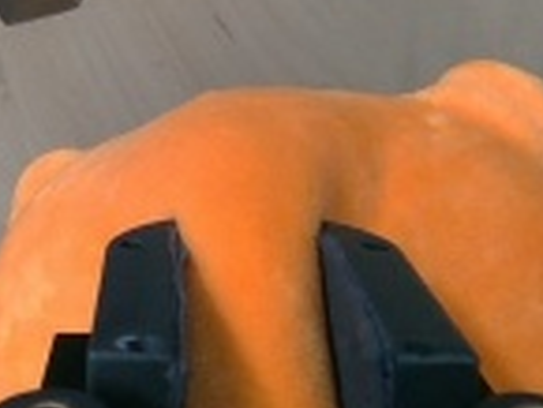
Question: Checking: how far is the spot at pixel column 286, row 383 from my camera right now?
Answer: 8.9 cm

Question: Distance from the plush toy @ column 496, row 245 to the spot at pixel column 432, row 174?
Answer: 1.7 cm

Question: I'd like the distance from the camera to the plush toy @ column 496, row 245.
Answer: 11.3 cm

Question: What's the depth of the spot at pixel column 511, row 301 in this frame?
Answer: 10.5 cm

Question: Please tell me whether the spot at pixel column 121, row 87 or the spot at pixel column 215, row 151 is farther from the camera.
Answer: The spot at pixel column 121, row 87

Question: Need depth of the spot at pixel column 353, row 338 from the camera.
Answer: 8.7 cm

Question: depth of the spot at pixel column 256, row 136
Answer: 11.8 cm

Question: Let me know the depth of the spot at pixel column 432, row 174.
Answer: 12.5 cm

